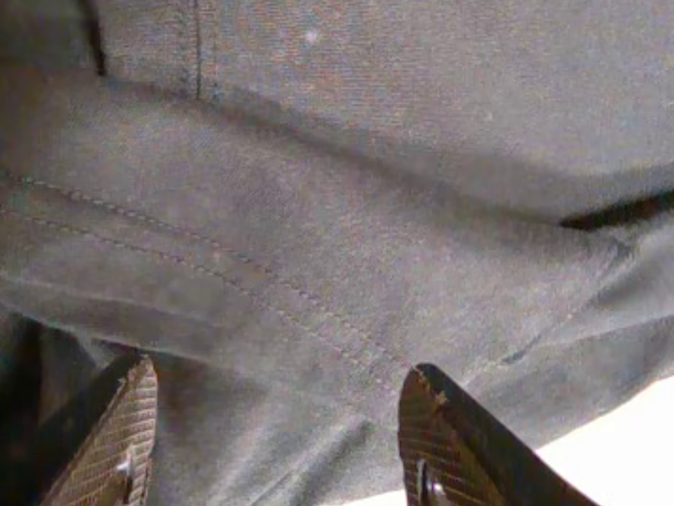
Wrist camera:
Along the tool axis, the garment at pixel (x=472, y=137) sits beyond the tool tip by 8 centimetres.
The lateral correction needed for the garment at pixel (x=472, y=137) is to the right.
